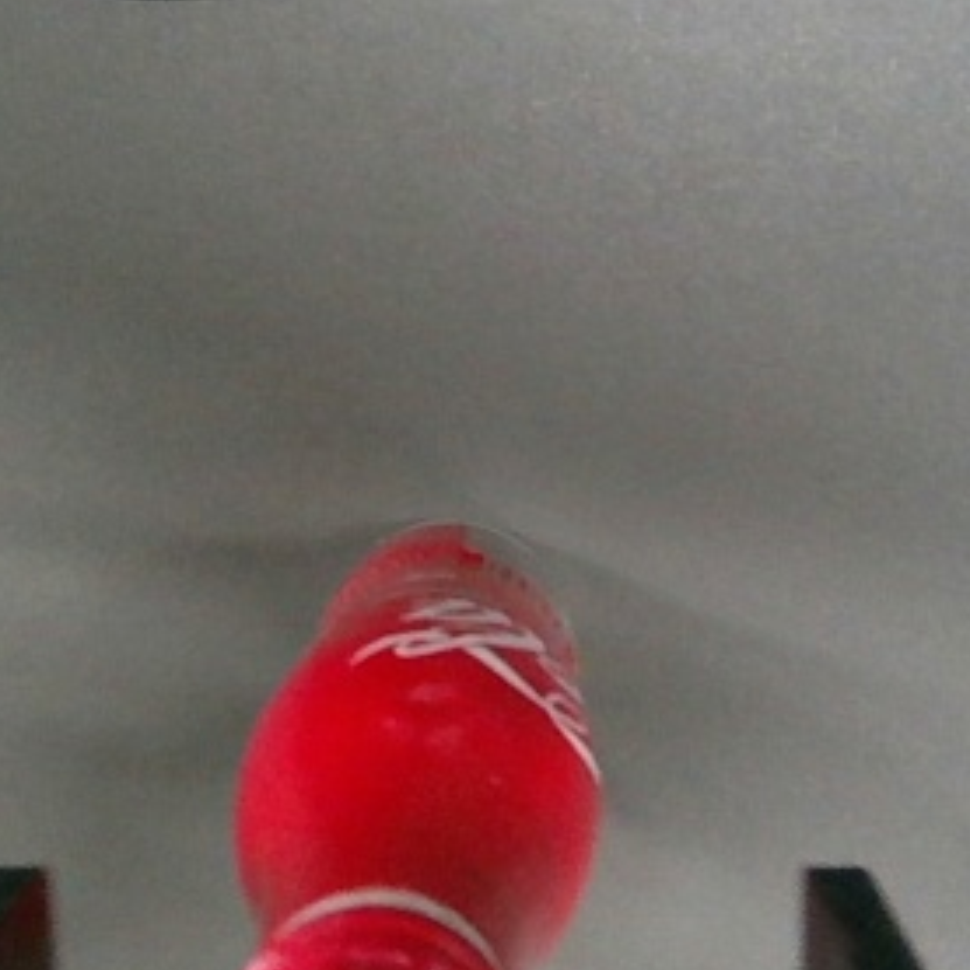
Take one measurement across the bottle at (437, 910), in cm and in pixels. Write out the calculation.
Physical size ≈ 4.1 cm
Edges: (239, 854), (552, 944)
Size in the image = √((552 − 239)² + (944 − 854)²) = 326 px
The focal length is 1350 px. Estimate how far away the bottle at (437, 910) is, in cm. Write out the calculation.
Distance = focal length × physical size ÷ size in the image = 1350 × 4.1 ÷ 326 = 17.0 cm
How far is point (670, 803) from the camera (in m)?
0.300
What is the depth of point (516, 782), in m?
0.165
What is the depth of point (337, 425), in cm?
29.2
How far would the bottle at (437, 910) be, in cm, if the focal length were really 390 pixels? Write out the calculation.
Distance = focal length × physical size ÷ size in the image = 390 × 4.1 ÷ 326 = 4.9 cm
